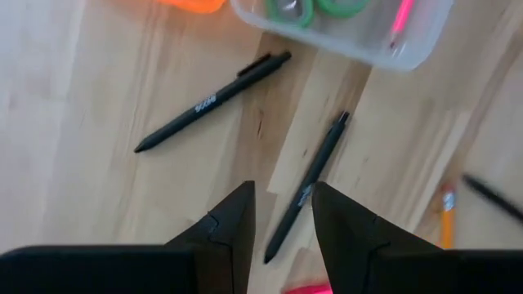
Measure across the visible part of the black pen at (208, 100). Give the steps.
Physical size ≈ 14.3 cm
Endpoints: (136, 147), (287, 51)
Apparent size = √((287 - 136)² + (147 - 51)²) = 179 px
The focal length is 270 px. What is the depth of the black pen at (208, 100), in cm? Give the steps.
Depth = focal length · physical size / apparent size = 270 · 14.3 / 179 = 21.6 cm
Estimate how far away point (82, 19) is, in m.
0.203
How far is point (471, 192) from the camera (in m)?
0.218
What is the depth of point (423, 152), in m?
0.214
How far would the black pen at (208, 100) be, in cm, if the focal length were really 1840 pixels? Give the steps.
Depth = focal length · physical size / apparent size = 1840 · 14.3 / 179 = 147.0 cm
